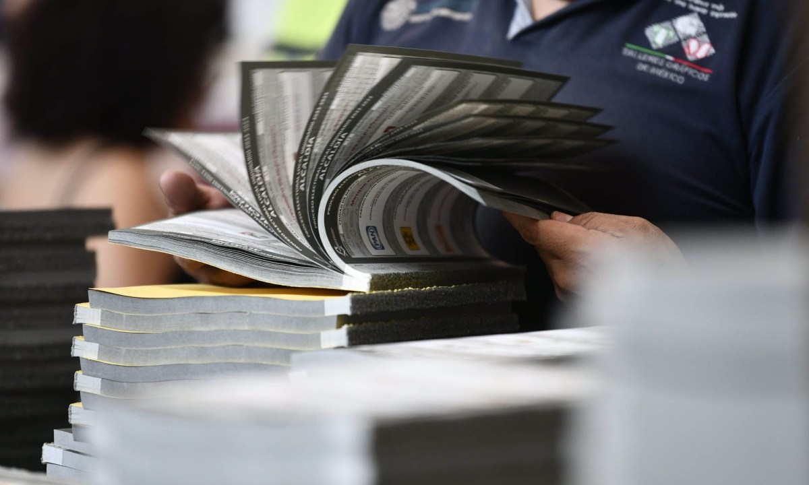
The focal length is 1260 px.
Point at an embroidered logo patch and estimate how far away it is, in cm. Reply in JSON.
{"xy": [683, 36], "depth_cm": 101.5}
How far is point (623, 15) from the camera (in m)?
1.039
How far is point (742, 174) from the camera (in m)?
1.023
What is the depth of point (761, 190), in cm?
100.7
